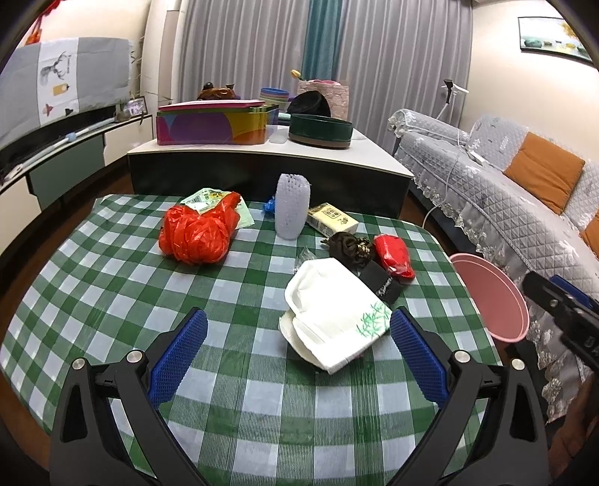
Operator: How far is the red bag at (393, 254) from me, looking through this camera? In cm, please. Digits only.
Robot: 28.1
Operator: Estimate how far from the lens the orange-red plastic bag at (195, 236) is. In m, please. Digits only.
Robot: 0.244
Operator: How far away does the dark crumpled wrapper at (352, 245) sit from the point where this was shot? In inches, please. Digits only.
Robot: 11.5
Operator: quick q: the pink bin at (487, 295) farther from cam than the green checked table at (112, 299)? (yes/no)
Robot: Yes.
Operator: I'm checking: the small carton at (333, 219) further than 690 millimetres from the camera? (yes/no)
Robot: No.
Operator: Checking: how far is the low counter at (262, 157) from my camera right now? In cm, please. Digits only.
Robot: 37.9
